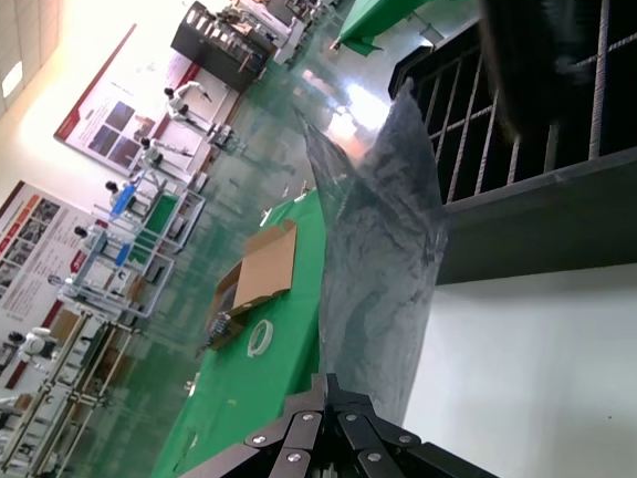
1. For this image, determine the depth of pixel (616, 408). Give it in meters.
around 0.379 m
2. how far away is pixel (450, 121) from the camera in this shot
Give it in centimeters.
around 57.3 cm
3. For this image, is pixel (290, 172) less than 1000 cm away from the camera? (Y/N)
Y
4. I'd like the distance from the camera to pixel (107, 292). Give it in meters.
around 6.222 m
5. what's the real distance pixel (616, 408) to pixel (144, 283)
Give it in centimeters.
around 684.1 cm
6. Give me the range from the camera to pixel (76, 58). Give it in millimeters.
around 7004 mm
